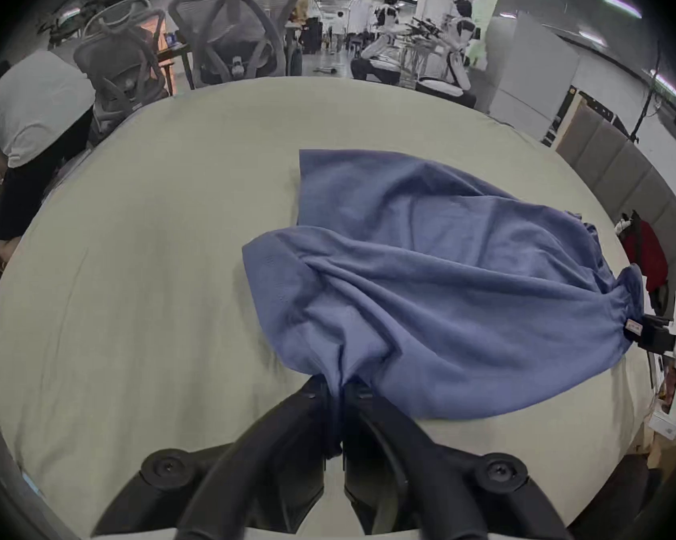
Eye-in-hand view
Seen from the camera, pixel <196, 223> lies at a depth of 0.211 m.
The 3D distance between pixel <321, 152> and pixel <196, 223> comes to 0.157 m.
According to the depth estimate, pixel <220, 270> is 0.183 m from the camera.
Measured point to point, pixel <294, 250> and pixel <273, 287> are 0.034 m apart.
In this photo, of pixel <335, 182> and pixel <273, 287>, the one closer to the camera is pixel <273, 287>.
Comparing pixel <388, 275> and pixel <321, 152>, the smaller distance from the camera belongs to pixel <388, 275>.
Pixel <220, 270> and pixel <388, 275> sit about 0.142 m from each other.
